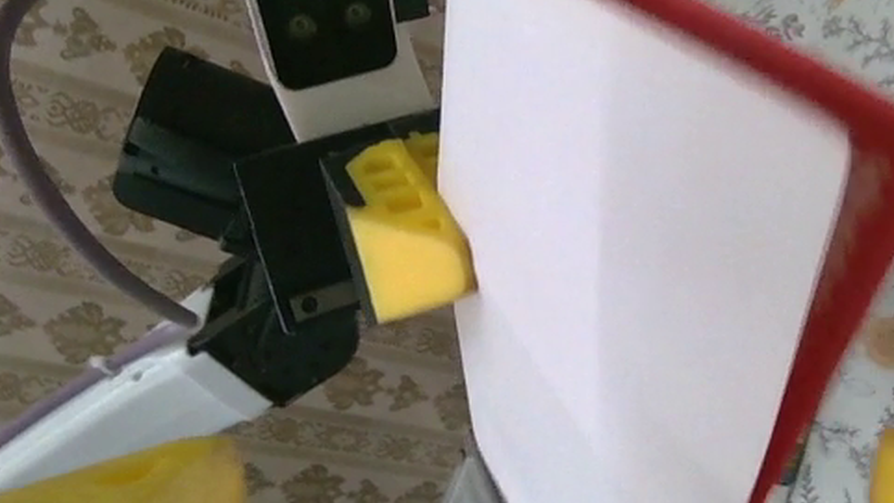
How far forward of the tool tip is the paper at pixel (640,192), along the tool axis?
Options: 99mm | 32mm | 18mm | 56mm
32mm
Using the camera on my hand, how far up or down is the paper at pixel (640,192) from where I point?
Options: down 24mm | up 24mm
up 24mm
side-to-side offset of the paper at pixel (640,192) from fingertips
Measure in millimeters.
right 13mm
